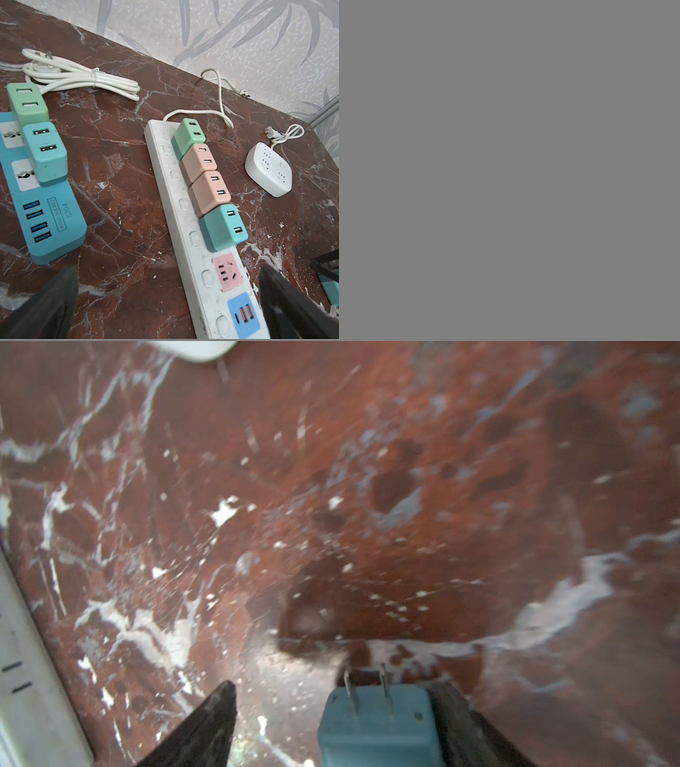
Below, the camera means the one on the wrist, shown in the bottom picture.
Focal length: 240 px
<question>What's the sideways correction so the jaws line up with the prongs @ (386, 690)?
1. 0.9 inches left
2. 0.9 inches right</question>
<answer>2.</answer>
